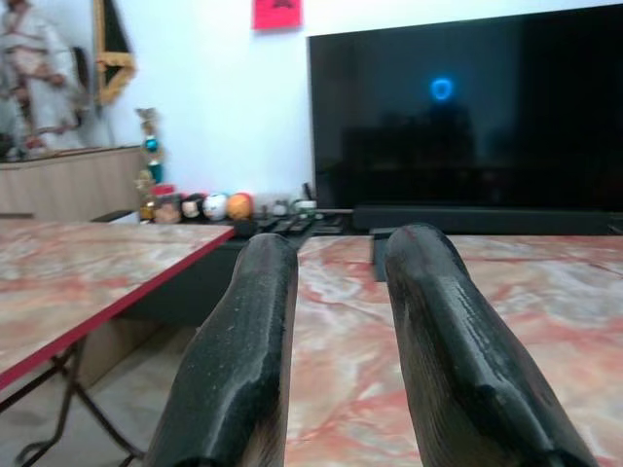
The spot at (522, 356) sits 6.3 centimetres from the camera.
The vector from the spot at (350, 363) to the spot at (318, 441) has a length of 10.9 centimetres.
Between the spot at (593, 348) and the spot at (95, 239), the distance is 100.2 centimetres.
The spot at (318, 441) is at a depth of 32.2 centimetres.
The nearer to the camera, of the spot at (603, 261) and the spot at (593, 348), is the spot at (593, 348).
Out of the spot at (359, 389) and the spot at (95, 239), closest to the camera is the spot at (359, 389).
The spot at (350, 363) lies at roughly 42.1 centimetres from the camera.
